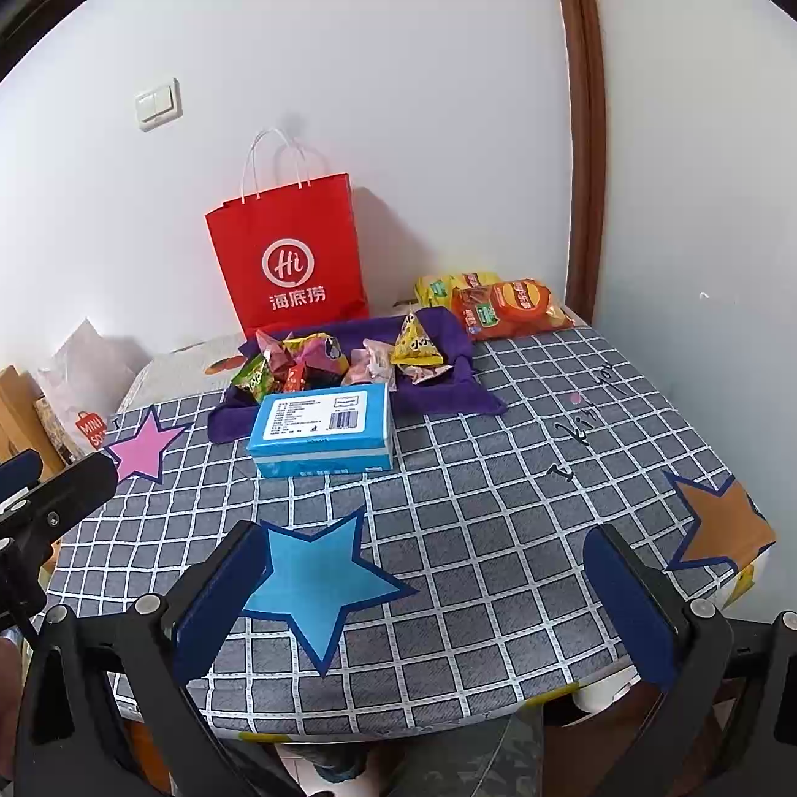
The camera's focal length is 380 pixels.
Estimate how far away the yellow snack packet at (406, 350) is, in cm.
51.5
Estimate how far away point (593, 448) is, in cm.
40.7
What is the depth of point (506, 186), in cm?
63.3
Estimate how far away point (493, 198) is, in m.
0.647
